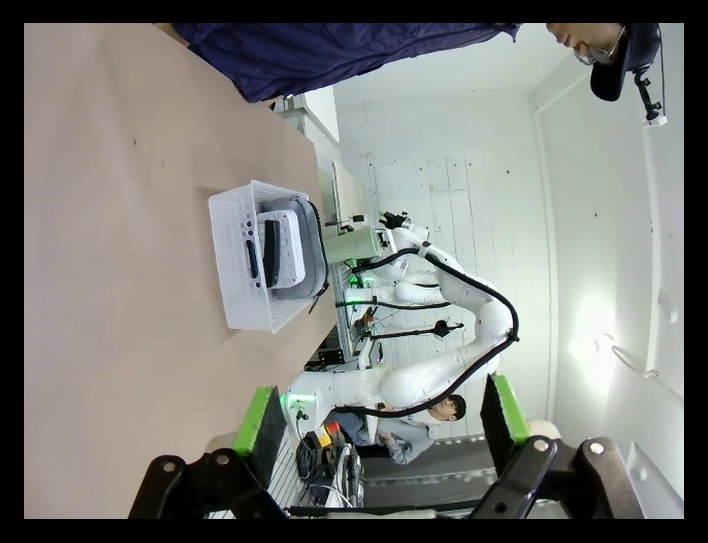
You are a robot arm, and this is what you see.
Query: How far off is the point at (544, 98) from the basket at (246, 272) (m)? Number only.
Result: 3.80
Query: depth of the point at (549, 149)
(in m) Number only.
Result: 3.30
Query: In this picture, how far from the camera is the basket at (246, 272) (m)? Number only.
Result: 0.50
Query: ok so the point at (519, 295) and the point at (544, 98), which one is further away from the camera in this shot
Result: point at (519, 295)
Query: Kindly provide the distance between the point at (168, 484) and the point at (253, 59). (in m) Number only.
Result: 0.63
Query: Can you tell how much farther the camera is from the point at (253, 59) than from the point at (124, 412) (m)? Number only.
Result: 0.22
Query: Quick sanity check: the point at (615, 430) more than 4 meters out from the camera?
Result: no
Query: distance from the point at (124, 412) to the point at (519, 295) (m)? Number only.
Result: 4.08
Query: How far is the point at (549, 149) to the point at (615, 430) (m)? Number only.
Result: 2.75
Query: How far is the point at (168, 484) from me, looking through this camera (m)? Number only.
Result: 0.08
